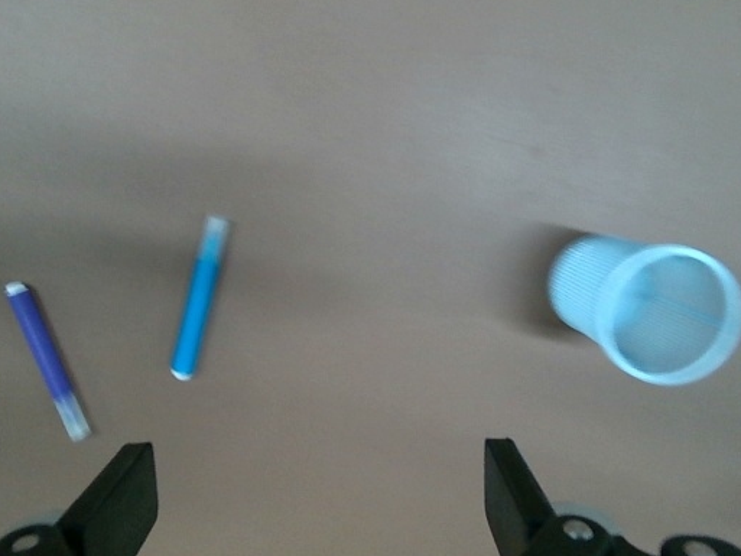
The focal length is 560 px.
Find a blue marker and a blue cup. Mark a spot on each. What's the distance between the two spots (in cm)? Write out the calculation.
Blue marker: at (28, 315), depth ≈ 42.8 cm
Blue cup: at (660, 305), depth ≈ 42.0 cm
Difference in the image plane ≈ 48.3 cm
Depth difference = 42.8 - 42.0 = 0.8 cm
Total distance = sqrt(difference in the image plane^2 + depth difference^2) = sqrt(48.3^2 + 0.8^2) = 48.3 cm
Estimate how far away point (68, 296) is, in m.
0.438
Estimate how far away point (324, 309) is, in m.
0.444
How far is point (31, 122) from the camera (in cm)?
41.6
